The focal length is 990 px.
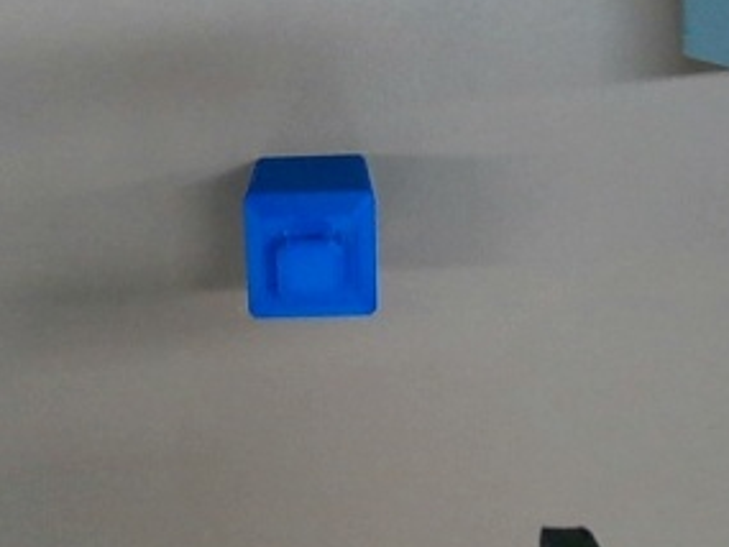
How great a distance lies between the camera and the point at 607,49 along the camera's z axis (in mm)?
392

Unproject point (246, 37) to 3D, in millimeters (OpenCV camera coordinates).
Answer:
(-47, -94, 384)

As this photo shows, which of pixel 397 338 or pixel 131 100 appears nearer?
pixel 131 100

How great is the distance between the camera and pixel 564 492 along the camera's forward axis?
1.472ft

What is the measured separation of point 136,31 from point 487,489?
247mm

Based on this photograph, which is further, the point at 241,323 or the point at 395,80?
the point at 241,323

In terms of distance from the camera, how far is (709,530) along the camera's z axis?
0.457 meters

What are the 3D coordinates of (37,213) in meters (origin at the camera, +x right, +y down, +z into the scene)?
(-0.136, -0.025, 0.402)

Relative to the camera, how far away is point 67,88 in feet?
1.270

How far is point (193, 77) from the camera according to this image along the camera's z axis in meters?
0.388

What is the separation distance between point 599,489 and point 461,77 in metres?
0.193

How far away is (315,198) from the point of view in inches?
13.17

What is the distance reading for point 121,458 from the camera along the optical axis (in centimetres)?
43.6

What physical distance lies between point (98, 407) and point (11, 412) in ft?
0.125

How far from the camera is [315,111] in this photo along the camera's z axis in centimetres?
39.5

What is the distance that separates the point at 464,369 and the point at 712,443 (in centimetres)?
11.5

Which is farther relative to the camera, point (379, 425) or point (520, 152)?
point (379, 425)

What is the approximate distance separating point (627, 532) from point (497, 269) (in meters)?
0.138

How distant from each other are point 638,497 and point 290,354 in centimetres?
16.7

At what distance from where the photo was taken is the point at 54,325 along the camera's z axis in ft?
1.367

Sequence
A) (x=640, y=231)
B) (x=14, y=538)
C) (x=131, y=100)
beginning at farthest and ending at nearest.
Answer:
(x=14, y=538)
(x=640, y=231)
(x=131, y=100)

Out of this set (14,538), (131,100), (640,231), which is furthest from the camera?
(14,538)

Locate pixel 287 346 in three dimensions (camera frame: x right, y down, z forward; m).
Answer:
(-0.033, 0.030, 0.423)
